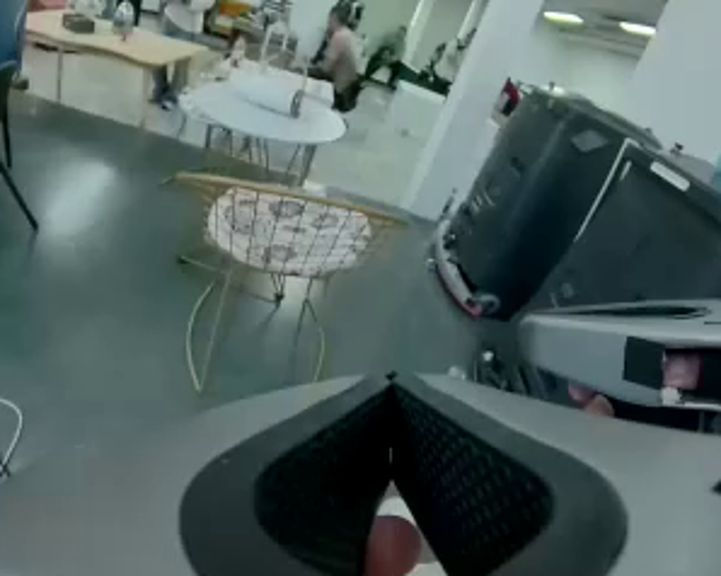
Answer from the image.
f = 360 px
pixel column 330, row 168 distance to camera:
3.02 metres.
sensor-to-pixel column 143, row 383 distance:
1.04 metres.
lens-to-pixel column 68, row 177 distance:
1.47 metres.
line length pixel column 623, row 291 to pixel column 68, row 177:
2.25 metres.
farther from camera (pixel column 68, row 71 vs pixel column 623, row 291):
Pixel column 68, row 71.
closer to viewer pixel column 90, row 412 vs pixel column 489, row 265:
Pixel column 90, row 412.
